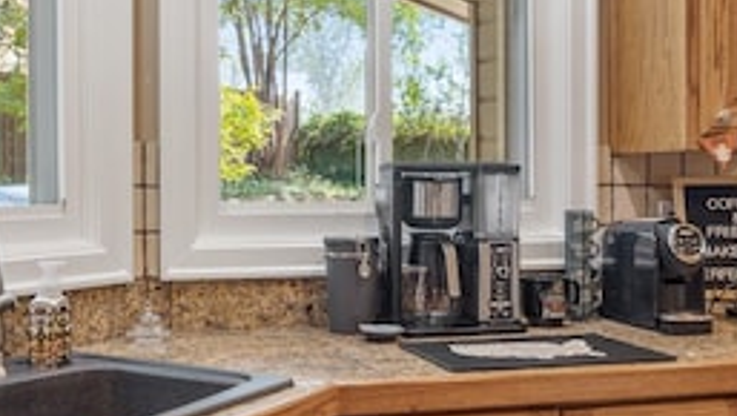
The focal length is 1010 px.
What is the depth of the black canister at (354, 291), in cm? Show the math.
Endpoints: (353, 236), (355, 333)
Physical span ≈ 21.6 cm
Span in pixels = sqrt((355 - 353)^2 + (333 - 236)^2) = 97 px
Depth = focal length * physical span / span in pixels = 1010 * 21.6 / 97 = 224.9 cm
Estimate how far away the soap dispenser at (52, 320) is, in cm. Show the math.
Endpoints: (49, 260), (49, 367)
Physical span ≈ 19.4 cm
Span in pixels = 367 - 260 = 107 px
Depth = focal length * physical span / span in pixels = 1010 * 19.4 / 107 = 183.1 cm
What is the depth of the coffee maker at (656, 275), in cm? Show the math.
Endpoints: (668, 217), (667, 333)
Physical span ≈ 26.3 cm
Span in pixels = sqrt((668 - 667)^2 + (333 - 217)^2) = 116 px
Depth = focal length * physical span / span in pixels = 1010 * 26.3 / 116 = 229.0 cm
